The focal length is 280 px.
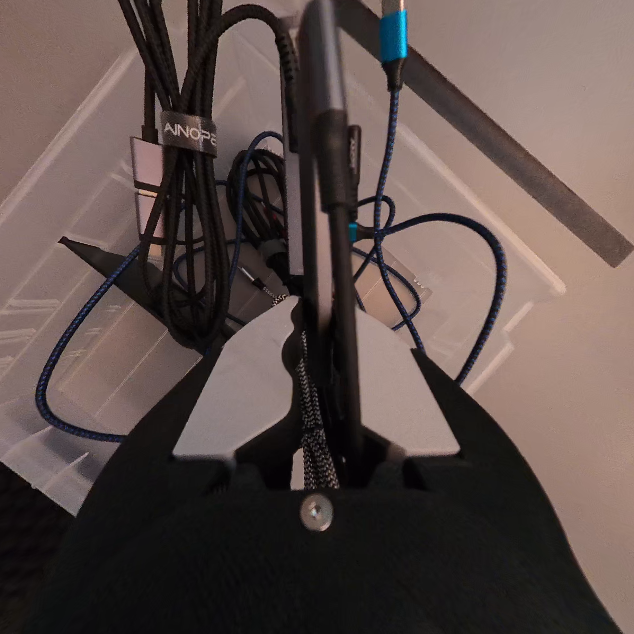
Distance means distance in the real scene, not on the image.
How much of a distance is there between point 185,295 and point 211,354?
0.344 feet

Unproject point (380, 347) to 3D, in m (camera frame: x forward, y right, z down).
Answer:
(0.095, 0.022, 0.010)

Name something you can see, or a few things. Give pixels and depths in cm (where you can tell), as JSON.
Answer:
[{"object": "dark strip", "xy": [492, 147], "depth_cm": 22.2}, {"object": "thin grey usb-c hub", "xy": [321, 75], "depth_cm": 7.5}, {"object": "clear plastic bin", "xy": [528, 291]}, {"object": "blue plug", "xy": [393, 39], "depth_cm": 10.9}, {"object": "black-and-white braided cable", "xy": [313, 417]}]

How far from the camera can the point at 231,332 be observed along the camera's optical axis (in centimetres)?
16.8

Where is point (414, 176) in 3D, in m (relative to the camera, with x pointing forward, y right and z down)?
(0.135, 0.047, -0.068)

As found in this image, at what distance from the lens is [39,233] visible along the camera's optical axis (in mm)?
138

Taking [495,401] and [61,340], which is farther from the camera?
[495,401]

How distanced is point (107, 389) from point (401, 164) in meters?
0.268

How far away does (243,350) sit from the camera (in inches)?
3.75

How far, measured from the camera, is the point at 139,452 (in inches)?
2.54

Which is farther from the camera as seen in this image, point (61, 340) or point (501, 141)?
point (501, 141)

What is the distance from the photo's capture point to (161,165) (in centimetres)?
13.7

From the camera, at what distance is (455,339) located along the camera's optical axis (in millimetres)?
164

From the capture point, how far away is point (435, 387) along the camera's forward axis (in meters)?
0.080

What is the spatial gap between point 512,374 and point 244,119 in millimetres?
285

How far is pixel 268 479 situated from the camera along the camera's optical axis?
0.602 ft

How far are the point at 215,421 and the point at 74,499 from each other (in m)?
0.201
